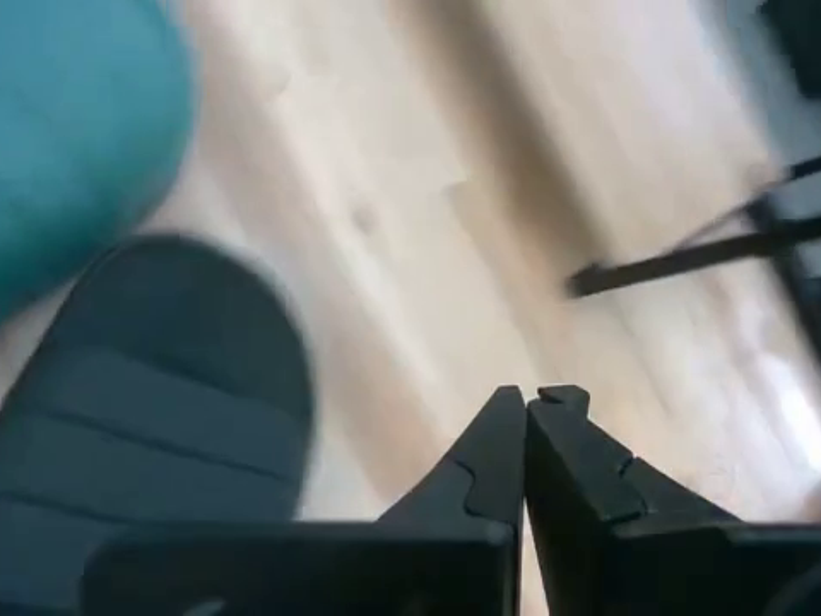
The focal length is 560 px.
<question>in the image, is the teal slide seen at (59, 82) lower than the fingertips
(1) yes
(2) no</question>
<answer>(2)</answer>
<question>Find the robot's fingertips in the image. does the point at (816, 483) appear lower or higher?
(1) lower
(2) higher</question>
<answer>(1)</answer>
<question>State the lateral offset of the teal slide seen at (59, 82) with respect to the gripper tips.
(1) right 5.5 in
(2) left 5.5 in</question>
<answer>(2)</answer>
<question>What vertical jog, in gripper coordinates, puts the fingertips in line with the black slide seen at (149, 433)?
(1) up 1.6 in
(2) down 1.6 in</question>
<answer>(2)</answer>
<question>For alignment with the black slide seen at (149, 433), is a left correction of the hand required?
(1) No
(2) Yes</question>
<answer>(2)</answer>
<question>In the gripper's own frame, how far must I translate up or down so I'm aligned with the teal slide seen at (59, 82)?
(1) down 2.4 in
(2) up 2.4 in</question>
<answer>(2)</answer>
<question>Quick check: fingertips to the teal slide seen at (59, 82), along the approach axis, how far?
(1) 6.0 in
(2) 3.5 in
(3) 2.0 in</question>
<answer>(2)</answer>
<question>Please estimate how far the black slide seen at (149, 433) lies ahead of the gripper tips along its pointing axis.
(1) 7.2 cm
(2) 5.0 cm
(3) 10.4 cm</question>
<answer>(2)</answer>
